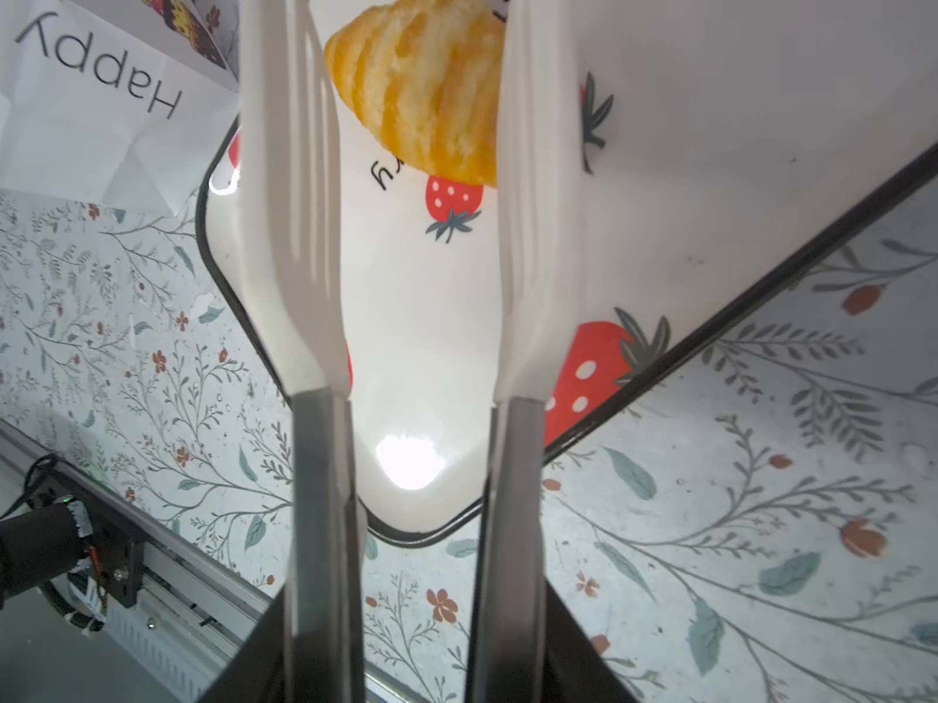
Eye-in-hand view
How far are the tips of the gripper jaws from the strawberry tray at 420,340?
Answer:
5 inches from the fingertips.
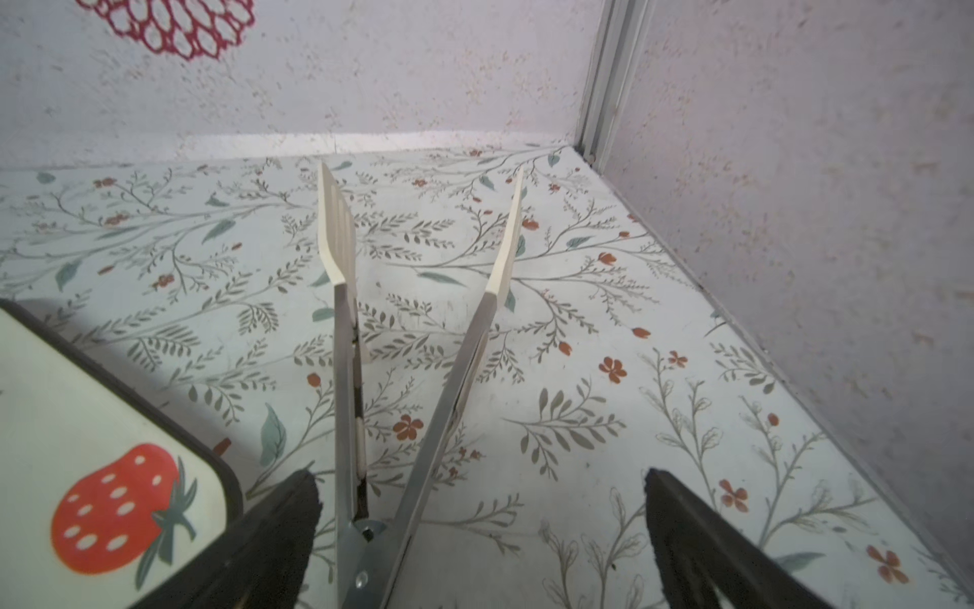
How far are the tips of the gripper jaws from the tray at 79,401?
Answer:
9 inches from the fingertips.
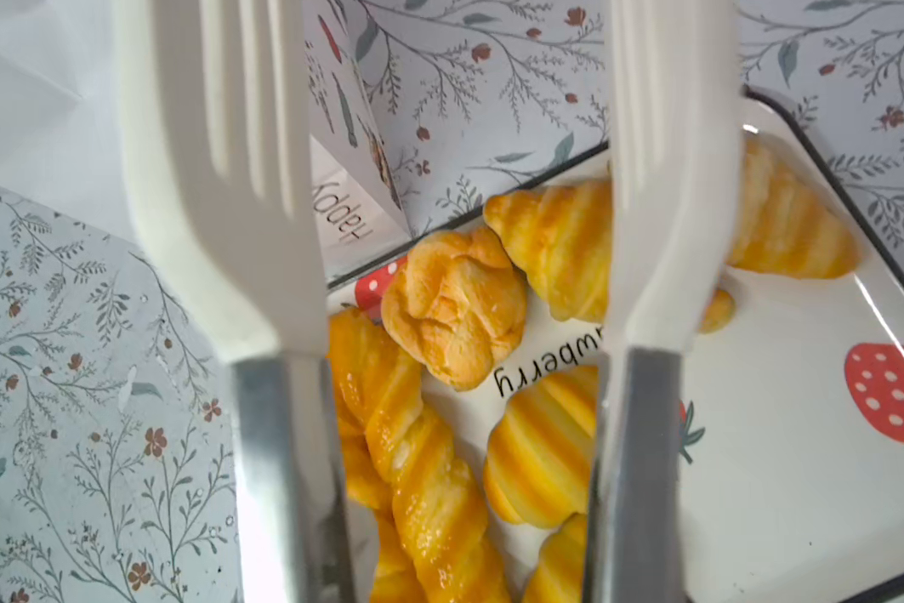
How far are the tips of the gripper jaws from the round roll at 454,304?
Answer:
10 inches from the fingertips.
